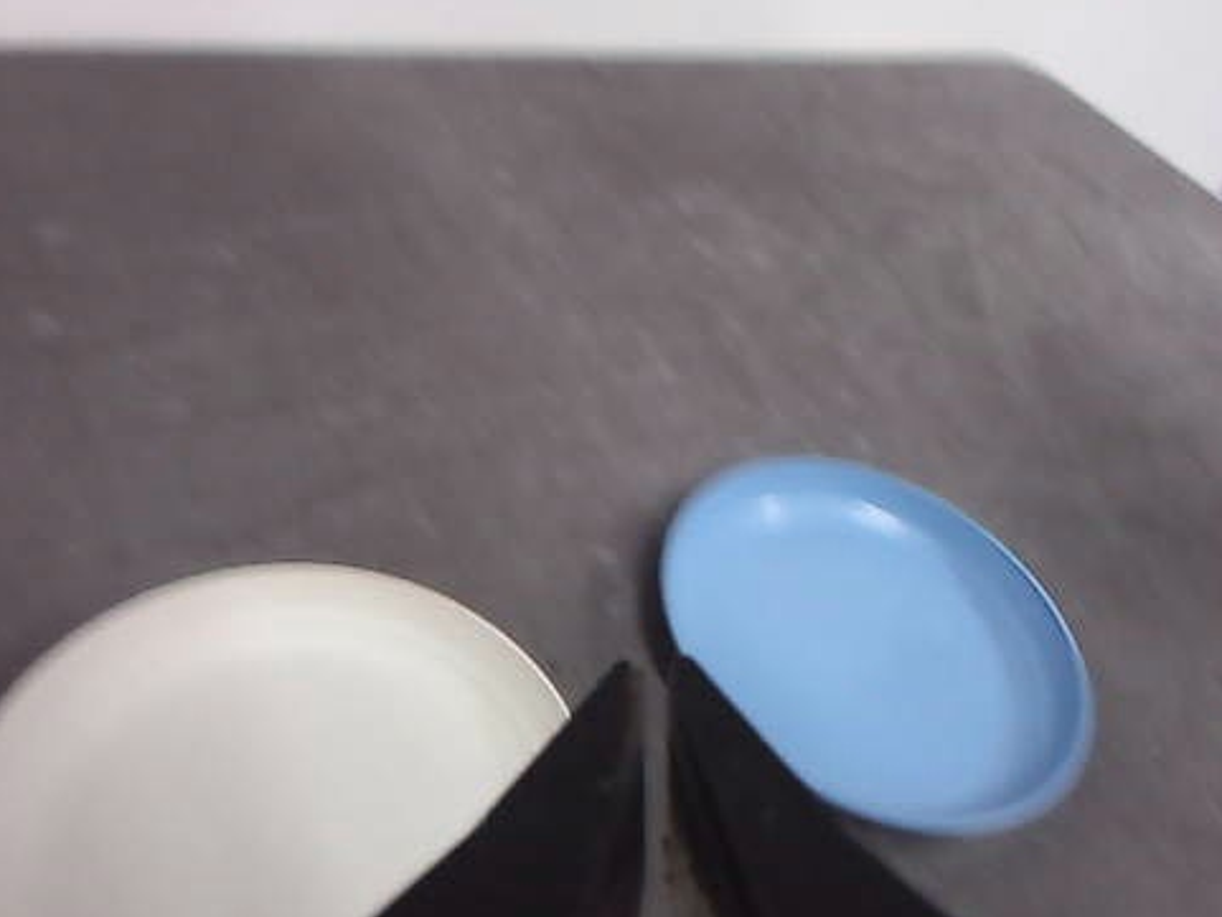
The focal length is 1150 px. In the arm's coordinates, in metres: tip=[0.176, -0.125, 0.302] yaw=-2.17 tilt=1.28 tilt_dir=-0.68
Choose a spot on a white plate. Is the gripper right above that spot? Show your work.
White plate: at (232, 786)
Spot straight below the gripper: below the image
Error right in the image ≈ -0.083 m
Error up in the image ≈ 0.162 m
Image right, in the arm's axes = (cos(yaw), sin(yaw)) = (cos(-2.17), sin(-2.17)) = (-0.564, -0.826)
Image up, in the arm's axes = (-sin(yaw), cos(yaw)) = (0.826, -0.564)
Move = error right * image right + error up * image up = -0.083 * (-0.564, -0.826) + 0.162 * (0.826, -0.564) = (0.181, -0.023) m
New position = tip + move = (0.176, -0.125) + (0.181, -0.023) = (0.357, -0.148) m
Distance to move = sqrt(0.181^2 + (-0.023)^2) = 0.182 m
Lined up (within 0.02 m)? 0.182 >= 0.02, so no
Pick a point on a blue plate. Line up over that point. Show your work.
Blue plate: at (880, 636)
Spot straight below the gripper: below the image
Error right in the image ≈ 0.176 m
Error up in the image ≈ 0.279 m
Image right, in the arm's axes = (cos(yaw), sin(yaw)) = (cos(-2.17), sin(-2.17)) = (-0.564, -0.826)
Image up, in the arm's axes = (-sin(yaw), cos(yaw)) = (0.826, -0.564)
Move = error right * image right + error up * image up = 0.176 * (-0.564, -0.826) + 0.279 * (0.826, -0.564) = (0.131, -0.303) m
New position = tip + move = (0.176, -0.125) + (0.131, -0.303) = (0.307, -0.428) m
Distance to move = sqrt(0.131^2 + (-0.303)^2) = 0.330 m
Lined up before the move (within 0.02 m)? 0.330 >= 0.02, so no
